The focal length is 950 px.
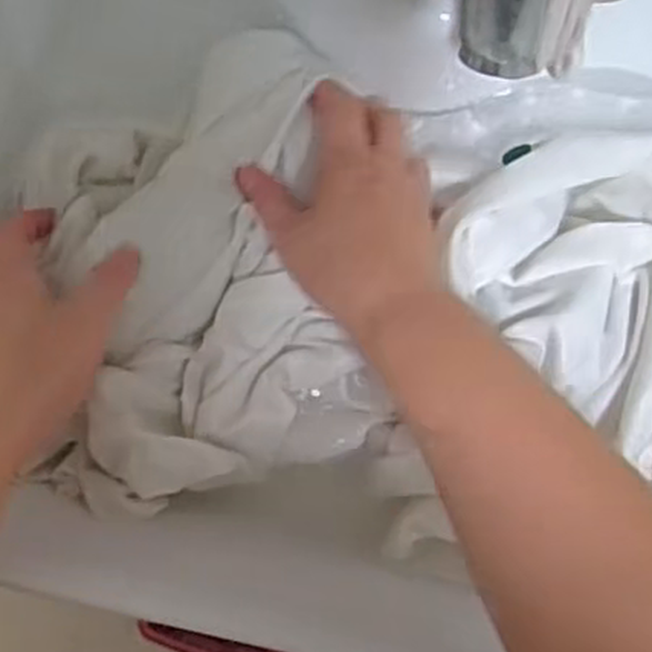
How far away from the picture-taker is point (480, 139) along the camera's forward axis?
530mm

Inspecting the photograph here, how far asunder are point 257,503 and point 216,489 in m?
0.02

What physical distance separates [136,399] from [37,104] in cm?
16.5

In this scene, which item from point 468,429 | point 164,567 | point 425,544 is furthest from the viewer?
point 425,544

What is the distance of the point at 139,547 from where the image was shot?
43.5 cm

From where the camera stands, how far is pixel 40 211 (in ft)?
1.57

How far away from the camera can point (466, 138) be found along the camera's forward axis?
53.0cm

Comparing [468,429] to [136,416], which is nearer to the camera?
[468,429]

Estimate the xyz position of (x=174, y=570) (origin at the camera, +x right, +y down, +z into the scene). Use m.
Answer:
(-0.069, 0.112, 0.432)

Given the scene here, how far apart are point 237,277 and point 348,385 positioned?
0.260 feet

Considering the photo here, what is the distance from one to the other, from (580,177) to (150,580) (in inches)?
12.03

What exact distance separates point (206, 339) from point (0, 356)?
0.12 metres

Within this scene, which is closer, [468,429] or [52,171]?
[468,429]

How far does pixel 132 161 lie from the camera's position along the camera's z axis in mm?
478

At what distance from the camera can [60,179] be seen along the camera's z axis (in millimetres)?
484

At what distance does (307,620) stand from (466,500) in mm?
103

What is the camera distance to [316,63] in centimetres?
48.8

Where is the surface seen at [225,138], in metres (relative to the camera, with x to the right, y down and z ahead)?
(-0.052, -0.096, 0.487)

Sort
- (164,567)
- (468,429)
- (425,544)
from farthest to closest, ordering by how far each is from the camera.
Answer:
1. (425,544)
2. (164,567)
3. (468,429)

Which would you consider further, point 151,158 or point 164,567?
point 151,158

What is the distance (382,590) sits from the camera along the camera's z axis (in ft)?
1.47

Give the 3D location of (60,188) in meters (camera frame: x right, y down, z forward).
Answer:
(-0.136, -0.070, 0.484)

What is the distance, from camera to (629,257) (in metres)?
0.51
